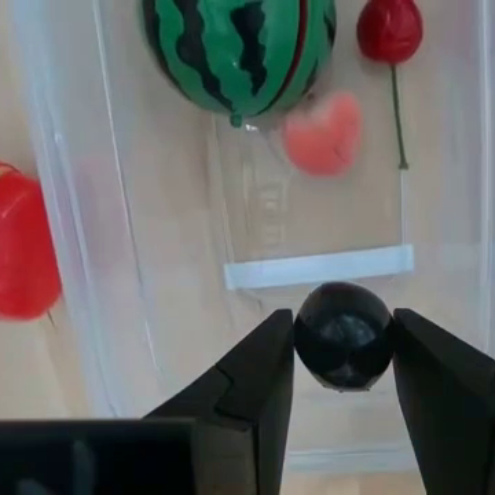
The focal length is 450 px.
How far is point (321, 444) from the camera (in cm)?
21.3
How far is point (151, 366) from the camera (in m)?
0.209
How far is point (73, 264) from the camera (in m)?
0.200
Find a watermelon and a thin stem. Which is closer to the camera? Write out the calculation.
Watermelon: at (238, 51), depth ≈ 12.5 cm
Thin stem: at (398, 113), depth ≈ 18.1 cm
Compare the depths: 12.5 < 18.1
Answer: watermelon
